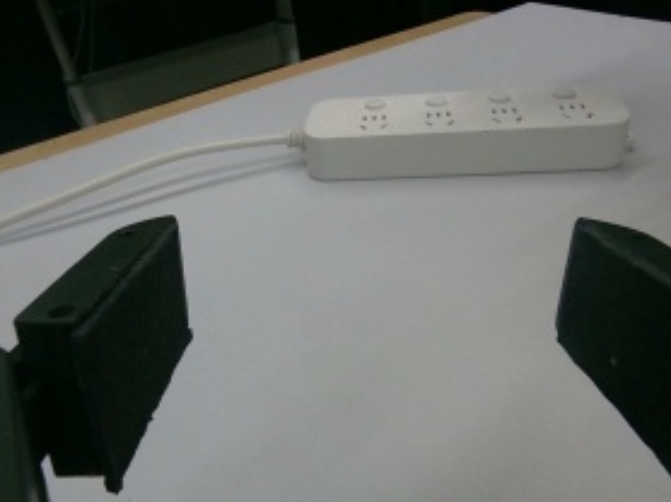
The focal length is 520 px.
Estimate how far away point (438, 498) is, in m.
0.17
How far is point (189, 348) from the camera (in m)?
0.24
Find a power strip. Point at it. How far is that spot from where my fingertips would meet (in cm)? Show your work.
Where the fingertips would meet: at (383, 302), depth: about 11.2 cm
Power strip: at (500, 131), depth: about 31.5 cm
Forward = object depth - fingertip depth = 31.5 - 11.2 = 20.3 cm
Right of the fingertips: about 9.0 cm
Down from the fingertips: about -9.1 cm
Straight-line distance = sqrt(forward^2 + right^2 + down^2) = sqrt(20.3^2 + 9.0^2 + (-9.1)^2) = 24.0 cm
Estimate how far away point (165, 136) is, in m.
0.44
